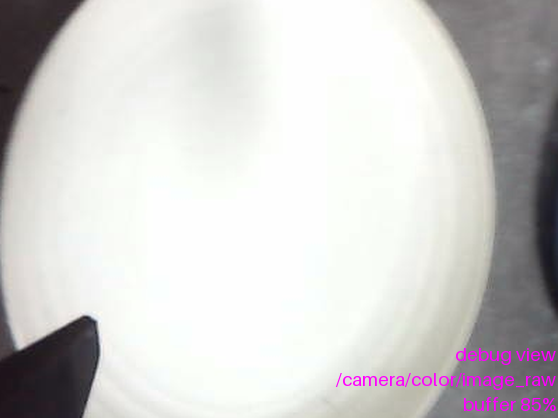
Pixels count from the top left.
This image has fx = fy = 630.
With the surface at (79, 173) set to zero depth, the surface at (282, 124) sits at 44 millimeters.
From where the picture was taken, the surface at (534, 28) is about 337 millimeters away.
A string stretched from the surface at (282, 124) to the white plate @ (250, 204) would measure 34 millimeters.
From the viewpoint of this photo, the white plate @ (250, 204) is 243 millimeters away.
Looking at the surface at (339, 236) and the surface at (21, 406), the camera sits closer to the surface at (21, 406).
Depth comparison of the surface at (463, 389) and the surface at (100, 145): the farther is the surface at (463, 389).
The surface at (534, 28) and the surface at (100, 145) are 248 millimeters apart.
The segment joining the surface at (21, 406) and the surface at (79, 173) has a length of 112 millimeters.
